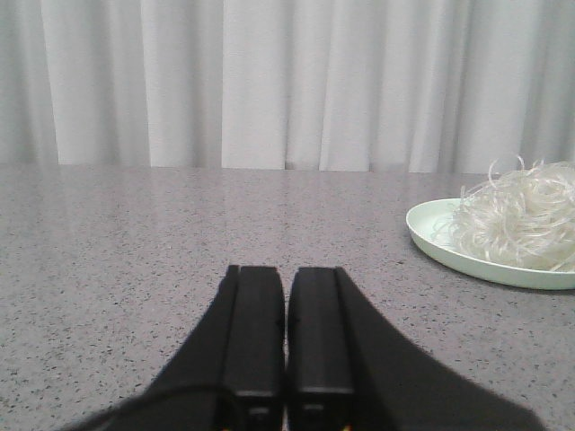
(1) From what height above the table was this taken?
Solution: It's 169 millimeters up.
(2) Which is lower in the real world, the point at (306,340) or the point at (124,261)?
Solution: It's the point at (124,261).
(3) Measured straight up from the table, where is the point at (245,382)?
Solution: It's 119 millimeters up.
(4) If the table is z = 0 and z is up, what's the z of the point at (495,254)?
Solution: Its height is 18 millimeters.
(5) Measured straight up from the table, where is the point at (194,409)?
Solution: It's 122 millimeters up.
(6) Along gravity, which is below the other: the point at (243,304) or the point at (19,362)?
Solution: The point at (19,362) is lower.
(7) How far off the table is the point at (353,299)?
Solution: Its height is 120 millimeters.
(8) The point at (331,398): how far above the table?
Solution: Its height is 115 millimeters.
